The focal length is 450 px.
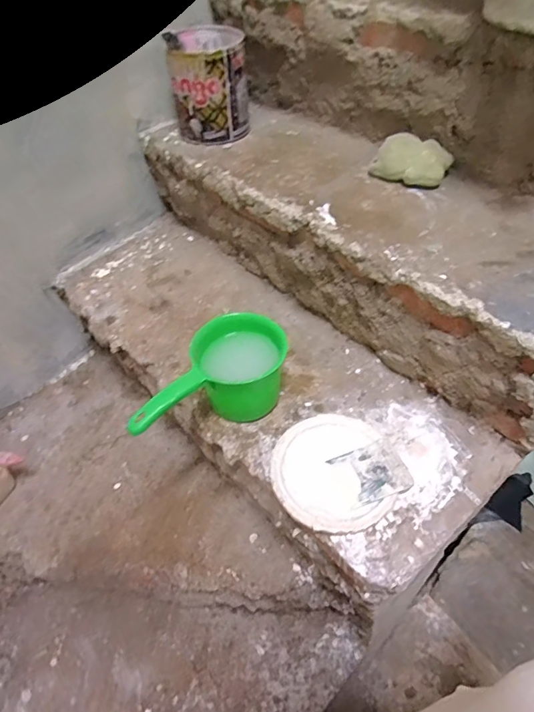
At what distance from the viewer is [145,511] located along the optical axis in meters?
0.824

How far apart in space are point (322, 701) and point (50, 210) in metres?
1.030

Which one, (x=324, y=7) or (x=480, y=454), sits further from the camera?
(x=324, y=7)

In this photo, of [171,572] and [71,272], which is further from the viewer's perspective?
[71,272]

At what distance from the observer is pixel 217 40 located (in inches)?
32.14

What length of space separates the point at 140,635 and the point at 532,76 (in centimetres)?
109.8

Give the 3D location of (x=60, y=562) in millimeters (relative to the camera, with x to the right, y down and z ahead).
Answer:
(-360, 360, 777)

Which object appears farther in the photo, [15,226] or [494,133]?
[15,226]

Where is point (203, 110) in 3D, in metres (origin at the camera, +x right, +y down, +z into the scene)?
(-0.112, -0.432, 0.786)

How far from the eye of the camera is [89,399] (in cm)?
99.3

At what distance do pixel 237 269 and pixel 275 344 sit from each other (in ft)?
0.983

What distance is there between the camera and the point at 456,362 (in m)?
0.596

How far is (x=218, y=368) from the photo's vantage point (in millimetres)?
632

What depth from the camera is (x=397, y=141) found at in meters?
0.700

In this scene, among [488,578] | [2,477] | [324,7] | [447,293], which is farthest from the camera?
[488,578]

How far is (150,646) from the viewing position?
2.766 feet

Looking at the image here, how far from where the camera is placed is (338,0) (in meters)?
0.694

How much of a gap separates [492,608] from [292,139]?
1.240m

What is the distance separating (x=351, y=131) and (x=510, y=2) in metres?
0.341

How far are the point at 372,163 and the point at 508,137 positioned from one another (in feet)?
0.647

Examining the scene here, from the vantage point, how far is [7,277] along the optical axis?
86.7 centimetres

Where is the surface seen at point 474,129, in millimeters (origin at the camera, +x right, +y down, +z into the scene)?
(302, -328, 647)

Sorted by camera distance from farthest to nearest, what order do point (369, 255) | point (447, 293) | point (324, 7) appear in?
point (324, 7) > point (369, 255) > point (447, 293)
